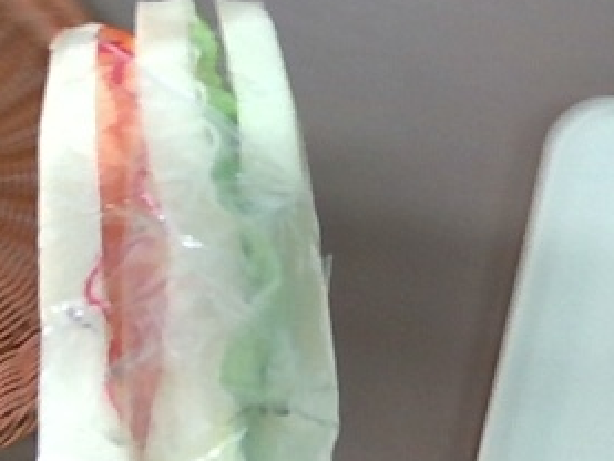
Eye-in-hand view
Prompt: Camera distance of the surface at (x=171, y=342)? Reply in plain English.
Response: It's roughly 11.5 cm from the lens.

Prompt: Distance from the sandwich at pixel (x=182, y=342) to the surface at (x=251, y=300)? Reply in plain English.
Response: About 1.2 cm.

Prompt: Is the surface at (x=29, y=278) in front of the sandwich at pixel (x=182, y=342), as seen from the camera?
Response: no

